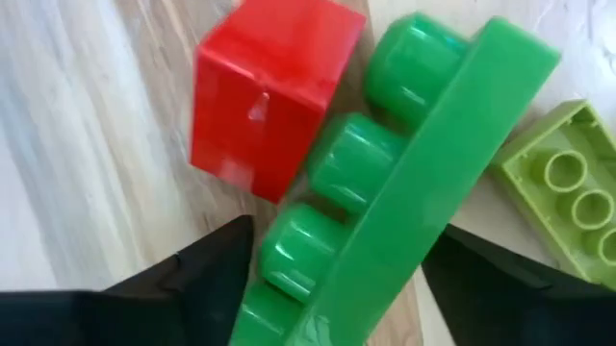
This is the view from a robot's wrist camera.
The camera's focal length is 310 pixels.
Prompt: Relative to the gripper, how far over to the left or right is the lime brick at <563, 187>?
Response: 69 mm right.

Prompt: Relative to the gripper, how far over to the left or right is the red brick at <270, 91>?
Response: 18 mm left.

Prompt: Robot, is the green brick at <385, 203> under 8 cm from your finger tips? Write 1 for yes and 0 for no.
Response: 1

